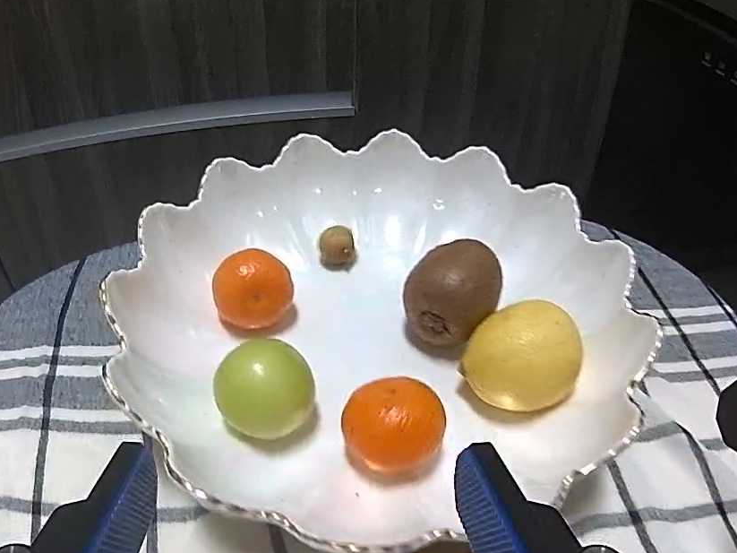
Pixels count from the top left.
Left/right direction to push the kiwi to the green fruit at pixel (262, 388): left.
With respect to the kiwi, the small brown longan is positioned to the left in the frame.
The white scalloped bowl at pixel (597, 274), compared to the kiwi, appears on the right side in the image.
Pushing the green fruit at pixel (262, 388) to the small brown longan moves it, in depth from the camera, farther
the way the lemon has to move sideways to be horizontally centred in the shot: left.
